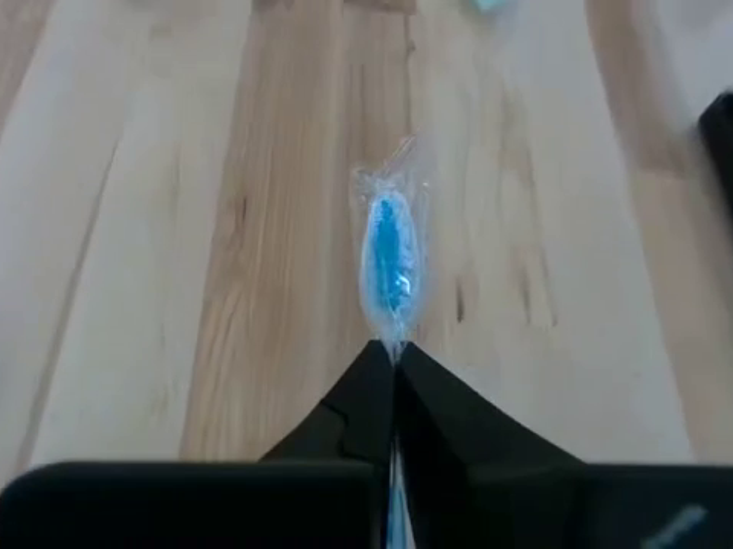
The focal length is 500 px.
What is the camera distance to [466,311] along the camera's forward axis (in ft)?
0.61

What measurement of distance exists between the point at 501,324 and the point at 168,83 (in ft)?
0.55

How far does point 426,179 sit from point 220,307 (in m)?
0.10

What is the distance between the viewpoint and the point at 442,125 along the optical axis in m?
0.22

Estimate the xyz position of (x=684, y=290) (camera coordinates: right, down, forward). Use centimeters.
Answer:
(12.9, 0.7, 20.4)

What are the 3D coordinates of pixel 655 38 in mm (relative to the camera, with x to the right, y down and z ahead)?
(154, -126, 268)

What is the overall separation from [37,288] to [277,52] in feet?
0.46

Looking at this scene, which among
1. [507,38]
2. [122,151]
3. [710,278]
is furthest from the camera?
[507,38]

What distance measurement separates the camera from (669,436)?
178 mm

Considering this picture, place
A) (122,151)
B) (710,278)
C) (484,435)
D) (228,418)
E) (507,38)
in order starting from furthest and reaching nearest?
(507,38) > (710,278) > (122,151) > (228,418) > (484,435)

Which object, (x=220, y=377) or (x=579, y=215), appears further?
(x=579, y=215)

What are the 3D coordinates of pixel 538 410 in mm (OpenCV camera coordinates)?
(59, 48, 174)

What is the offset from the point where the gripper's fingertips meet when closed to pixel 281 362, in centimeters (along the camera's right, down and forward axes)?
(-3.4, 1.1, 5.6)

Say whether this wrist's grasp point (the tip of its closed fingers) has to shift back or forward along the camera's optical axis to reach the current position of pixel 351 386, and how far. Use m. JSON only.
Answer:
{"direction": "back", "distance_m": 0.030}

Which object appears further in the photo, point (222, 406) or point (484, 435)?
point (222, 406)

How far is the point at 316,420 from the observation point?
0.223 feet

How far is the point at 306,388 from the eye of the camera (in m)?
0.16

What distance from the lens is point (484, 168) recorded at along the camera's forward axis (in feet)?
0.70

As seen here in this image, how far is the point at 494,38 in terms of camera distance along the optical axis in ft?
0.81

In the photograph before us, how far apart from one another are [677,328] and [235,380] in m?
0.17

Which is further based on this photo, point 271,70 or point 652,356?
point 271,70

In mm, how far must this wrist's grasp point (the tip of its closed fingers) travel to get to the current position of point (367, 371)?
24

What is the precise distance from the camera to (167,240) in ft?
0.58

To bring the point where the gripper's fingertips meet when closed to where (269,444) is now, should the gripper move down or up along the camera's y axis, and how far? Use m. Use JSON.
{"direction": "down", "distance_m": 0.036}

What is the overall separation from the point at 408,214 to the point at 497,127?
0.07m

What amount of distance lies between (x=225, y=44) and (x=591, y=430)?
21.7 centimetres

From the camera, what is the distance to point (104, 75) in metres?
0.20
